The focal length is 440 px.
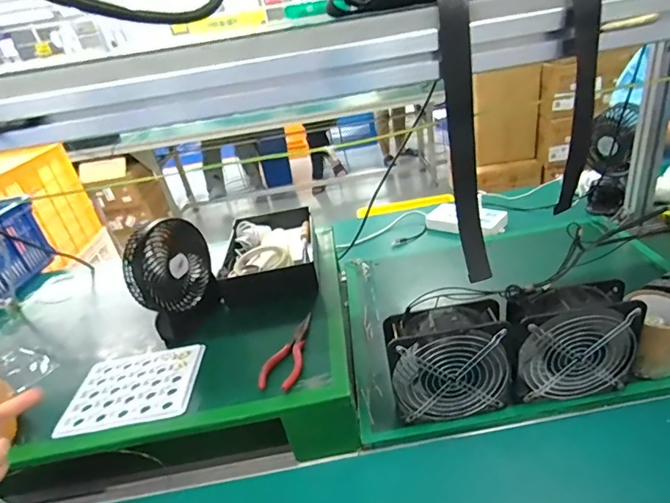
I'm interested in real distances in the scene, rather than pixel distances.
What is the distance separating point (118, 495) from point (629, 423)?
2.208ft

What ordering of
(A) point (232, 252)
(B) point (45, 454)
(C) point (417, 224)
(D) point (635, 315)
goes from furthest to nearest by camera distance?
1. (C) point (417, 224)
2. (A) point (232, 252)
3. (B) point (45, 454)
4. (D) point (635, 315)

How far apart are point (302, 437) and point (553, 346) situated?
33.0 centimetres

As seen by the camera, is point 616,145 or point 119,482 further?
point 616,145

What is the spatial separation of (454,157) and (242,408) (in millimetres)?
380

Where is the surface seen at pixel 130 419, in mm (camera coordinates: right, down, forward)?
(-248, 209, 550)

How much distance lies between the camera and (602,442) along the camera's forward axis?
498 mm

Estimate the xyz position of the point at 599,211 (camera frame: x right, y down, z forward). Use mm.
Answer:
(612, -92, 964)

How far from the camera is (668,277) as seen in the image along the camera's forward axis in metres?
0.616

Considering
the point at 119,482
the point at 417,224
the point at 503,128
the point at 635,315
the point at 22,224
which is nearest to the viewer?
the point at 635,315

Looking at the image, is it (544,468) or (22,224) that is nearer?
(544,468)

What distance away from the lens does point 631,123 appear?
2.899 feet

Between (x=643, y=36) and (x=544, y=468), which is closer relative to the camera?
(x=643, y=36)

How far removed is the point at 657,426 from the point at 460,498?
0.866 feet

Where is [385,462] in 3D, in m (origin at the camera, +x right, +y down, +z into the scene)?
(0.065, 0.269, 0.533)

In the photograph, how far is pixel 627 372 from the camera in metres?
0.511

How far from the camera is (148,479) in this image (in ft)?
1.986

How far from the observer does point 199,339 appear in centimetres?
67.0

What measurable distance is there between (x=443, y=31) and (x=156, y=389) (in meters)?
0.537

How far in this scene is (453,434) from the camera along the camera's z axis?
1.755 ft

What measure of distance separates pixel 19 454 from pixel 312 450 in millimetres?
336

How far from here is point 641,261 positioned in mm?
764

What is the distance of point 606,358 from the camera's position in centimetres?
50.1
